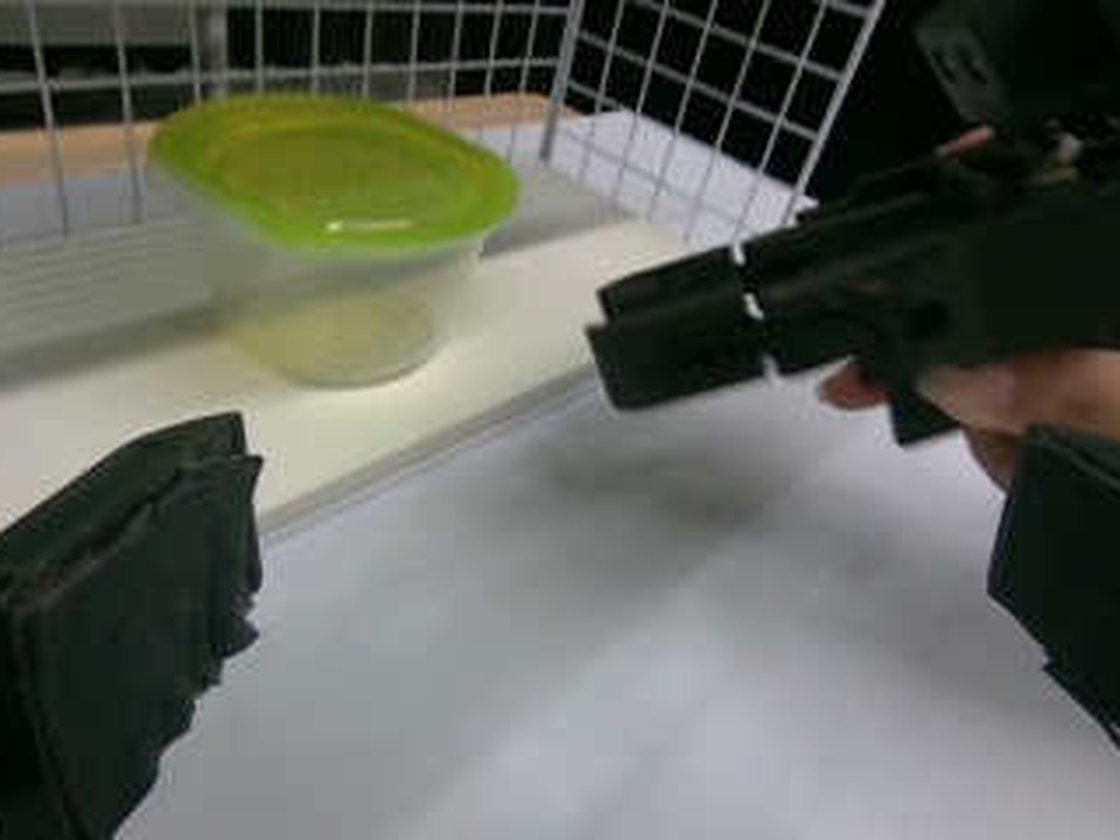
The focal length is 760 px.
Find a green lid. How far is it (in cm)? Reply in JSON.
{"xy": [344, 176], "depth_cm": 24.1}
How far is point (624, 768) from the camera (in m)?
0.185
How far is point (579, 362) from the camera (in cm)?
29.1
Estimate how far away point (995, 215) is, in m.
0.153
